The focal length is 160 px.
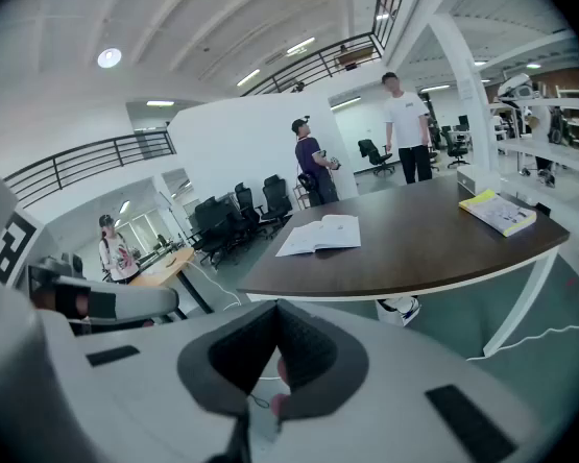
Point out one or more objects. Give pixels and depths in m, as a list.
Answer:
- book [322,235]: 0.658 m

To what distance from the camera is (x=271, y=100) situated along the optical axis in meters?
2.49

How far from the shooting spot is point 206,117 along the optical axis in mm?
2946

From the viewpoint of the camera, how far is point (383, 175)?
4.16m

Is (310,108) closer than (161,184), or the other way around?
(310,108)

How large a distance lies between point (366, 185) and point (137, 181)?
5848 mm

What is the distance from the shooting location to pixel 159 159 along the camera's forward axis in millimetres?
3118

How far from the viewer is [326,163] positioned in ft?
5.94

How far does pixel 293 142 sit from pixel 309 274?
2.87 m

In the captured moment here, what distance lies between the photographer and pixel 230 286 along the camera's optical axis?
202.3cm

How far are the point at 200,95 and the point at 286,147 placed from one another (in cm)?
473.1

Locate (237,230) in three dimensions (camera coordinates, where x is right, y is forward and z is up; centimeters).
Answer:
(-93.7, 272.9, 0.5)

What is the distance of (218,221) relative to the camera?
275.4cm

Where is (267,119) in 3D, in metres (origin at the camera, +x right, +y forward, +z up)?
(-0.405, 2.669, 2.218)

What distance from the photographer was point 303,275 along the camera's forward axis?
1.742 ft

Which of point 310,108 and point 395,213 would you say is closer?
point 395,213

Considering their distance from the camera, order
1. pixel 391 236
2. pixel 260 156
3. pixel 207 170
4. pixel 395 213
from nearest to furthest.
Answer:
pixel 391 236 → pixel 395 213 → pixel 260 156 → pixel 207 170

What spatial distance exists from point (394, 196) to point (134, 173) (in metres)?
4.77
